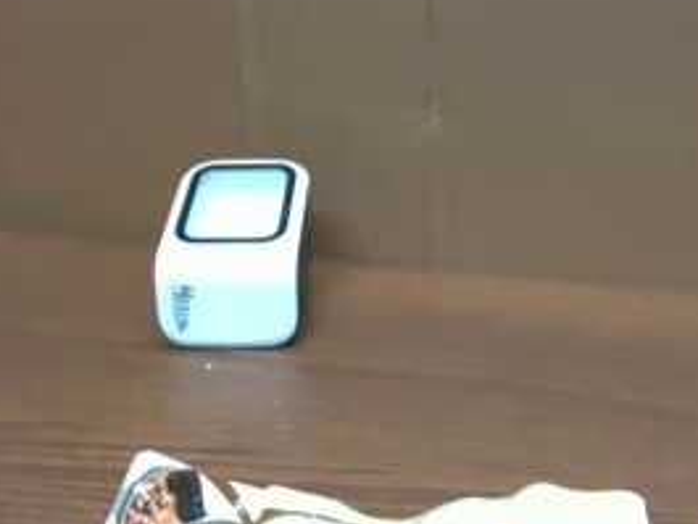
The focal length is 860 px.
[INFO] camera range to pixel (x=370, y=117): 63 centimeters.
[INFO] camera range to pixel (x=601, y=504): 35 centimeters.
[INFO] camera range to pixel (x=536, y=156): 60 centimeters.
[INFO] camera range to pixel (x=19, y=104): 74 centimeters.
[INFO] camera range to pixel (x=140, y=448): 45 centimeters.
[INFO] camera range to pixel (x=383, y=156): 64 centimeters.
